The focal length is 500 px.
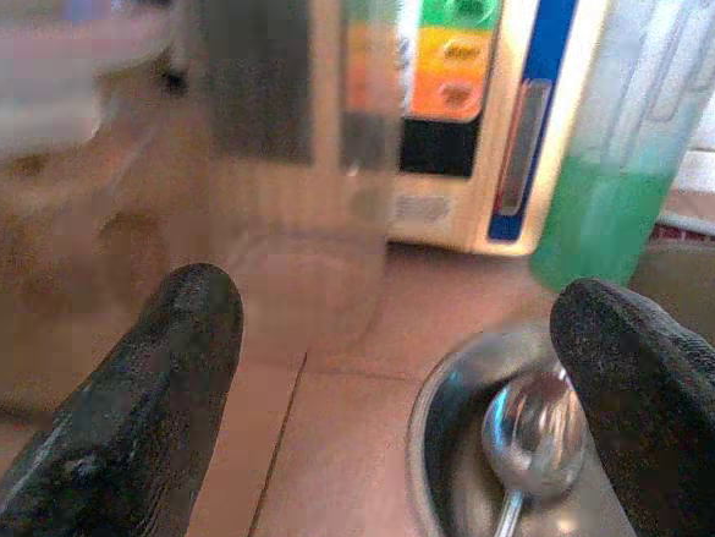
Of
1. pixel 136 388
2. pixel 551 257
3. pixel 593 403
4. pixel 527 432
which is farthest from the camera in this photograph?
pixel 551 257

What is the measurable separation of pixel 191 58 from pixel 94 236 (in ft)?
0.246

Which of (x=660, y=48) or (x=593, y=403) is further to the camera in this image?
(x=660, y=48)

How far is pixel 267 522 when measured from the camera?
176mm

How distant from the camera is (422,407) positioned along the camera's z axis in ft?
0.598

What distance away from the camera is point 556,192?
0.275 meters

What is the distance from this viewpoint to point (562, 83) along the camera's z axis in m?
0.236

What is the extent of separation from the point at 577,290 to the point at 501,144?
0.175m

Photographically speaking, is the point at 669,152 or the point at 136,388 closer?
the point at 136,388

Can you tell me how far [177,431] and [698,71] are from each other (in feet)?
0.849

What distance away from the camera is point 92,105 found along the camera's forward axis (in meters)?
0.151

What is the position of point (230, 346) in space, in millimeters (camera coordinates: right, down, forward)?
(-24, 15, 92)

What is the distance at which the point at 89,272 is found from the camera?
16.4cm

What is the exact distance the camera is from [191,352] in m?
0.073

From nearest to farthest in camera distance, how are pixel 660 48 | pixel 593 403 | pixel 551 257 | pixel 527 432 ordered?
pixel 593 403 < pixel 527 432 < pixel 660 48 < pixel 551 257

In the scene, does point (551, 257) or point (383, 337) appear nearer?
point (383, 337)

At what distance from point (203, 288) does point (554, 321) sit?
0.234ft

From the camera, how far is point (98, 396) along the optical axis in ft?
0.202

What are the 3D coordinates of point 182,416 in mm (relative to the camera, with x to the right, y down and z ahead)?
(-25, 21, 69)

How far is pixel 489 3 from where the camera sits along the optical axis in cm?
22.0

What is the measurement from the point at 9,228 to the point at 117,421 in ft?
0.401

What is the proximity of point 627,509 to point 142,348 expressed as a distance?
0.077 m

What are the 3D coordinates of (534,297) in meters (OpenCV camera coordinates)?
(0.102, 0.017, 0.282)
